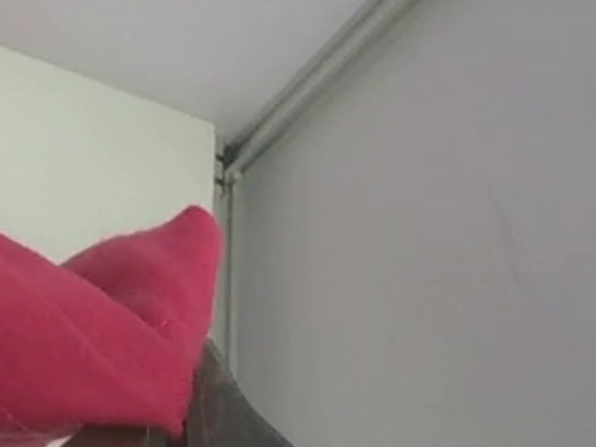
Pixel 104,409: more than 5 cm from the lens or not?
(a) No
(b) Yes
(b)
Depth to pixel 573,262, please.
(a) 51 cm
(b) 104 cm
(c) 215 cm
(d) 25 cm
(a)
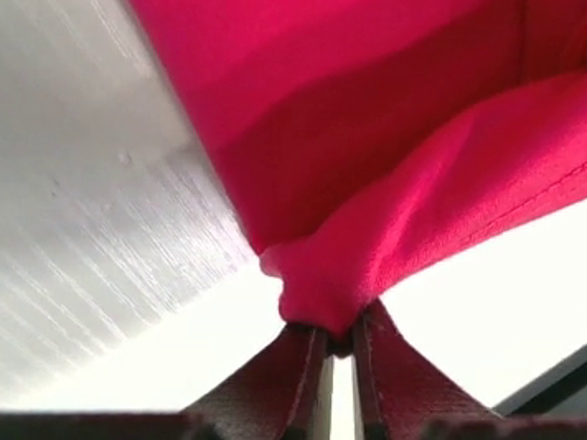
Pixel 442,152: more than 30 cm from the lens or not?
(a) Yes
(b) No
(b)
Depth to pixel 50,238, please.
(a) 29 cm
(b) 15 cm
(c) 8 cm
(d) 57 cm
(b)
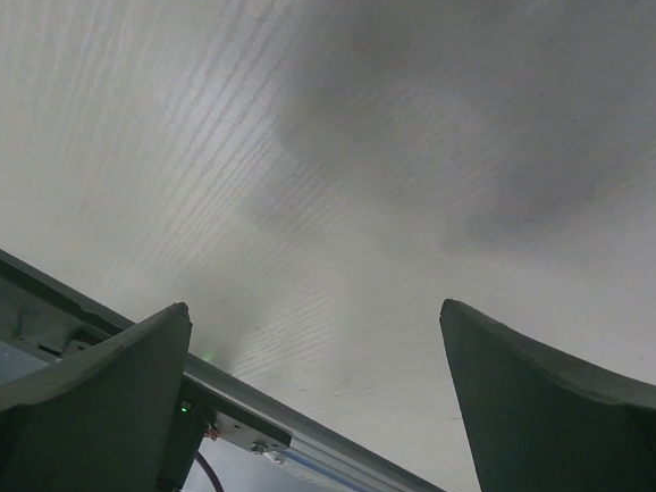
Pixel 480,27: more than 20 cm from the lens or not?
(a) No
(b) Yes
(a)
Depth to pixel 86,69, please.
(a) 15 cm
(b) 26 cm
(a)
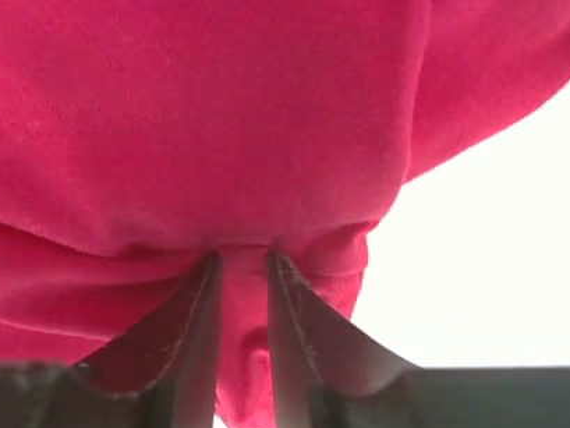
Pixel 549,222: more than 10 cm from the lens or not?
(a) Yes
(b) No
(a)
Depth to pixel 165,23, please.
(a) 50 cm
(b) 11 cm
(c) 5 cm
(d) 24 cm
(b)
